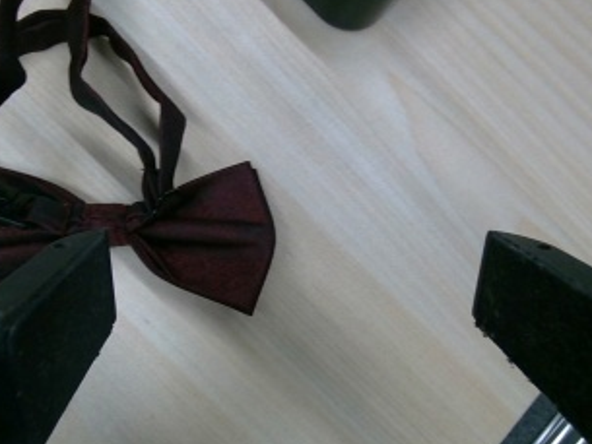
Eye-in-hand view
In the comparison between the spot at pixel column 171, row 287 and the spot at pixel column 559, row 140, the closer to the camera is the spot at pixel column 171, row 287.
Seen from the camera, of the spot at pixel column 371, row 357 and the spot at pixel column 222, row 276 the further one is the spot at pixel column 371, row 357.
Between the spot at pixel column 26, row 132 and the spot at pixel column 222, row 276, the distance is 96 millimetres.
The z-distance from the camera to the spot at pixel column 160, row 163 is 153 millimetres.
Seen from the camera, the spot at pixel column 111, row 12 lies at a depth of 164 millimetres.
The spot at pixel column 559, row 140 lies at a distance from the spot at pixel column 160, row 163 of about 176 millimetres.
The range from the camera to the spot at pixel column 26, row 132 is 155 millimetres.
